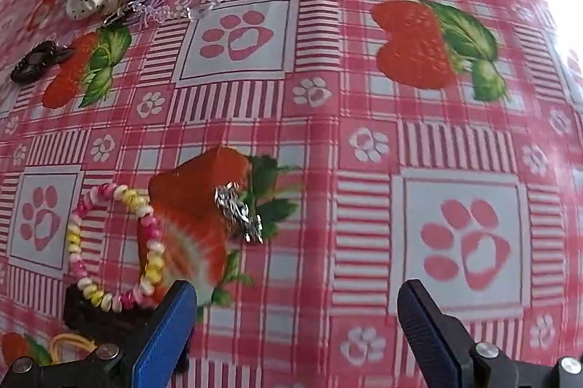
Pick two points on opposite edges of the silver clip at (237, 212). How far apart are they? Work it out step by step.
True size ≈ 3.5 cm
Opposite edges: (218, 186), (260, 243)
Size in pixels = √((260 - 218)² + (243 - 186)²) = 71 px
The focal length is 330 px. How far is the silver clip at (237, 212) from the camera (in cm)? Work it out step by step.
Distance from the camera = focal length · true size / size in pixels = 330 · 3.5 / 71 = 16.3 cm
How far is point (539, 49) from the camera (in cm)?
16.0
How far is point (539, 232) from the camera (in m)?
0.134
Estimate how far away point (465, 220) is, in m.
0.140
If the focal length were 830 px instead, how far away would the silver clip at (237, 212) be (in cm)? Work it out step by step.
Distance from the camera = focal length · true size / size in pixels = 830 · 3.5 / 71 = 40.9 cm
